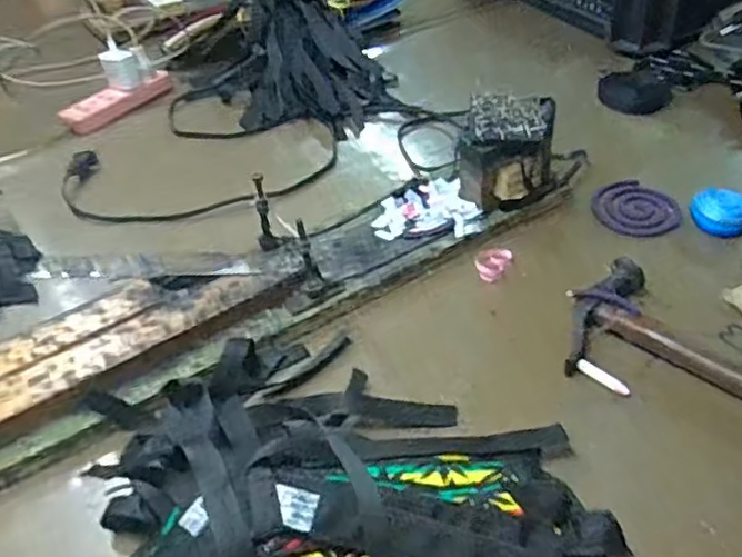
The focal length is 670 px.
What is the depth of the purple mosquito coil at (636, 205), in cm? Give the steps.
Opposite edges: (595, 192), (676, 229)
Real size ≈ 9.1 cm
Size in pixels = √((676 - 595)² + (229 - 192)²) = 89 px
Distance = focal length × real size / size in pixels = 670 × 9.1 / 89 = 68.5 cm
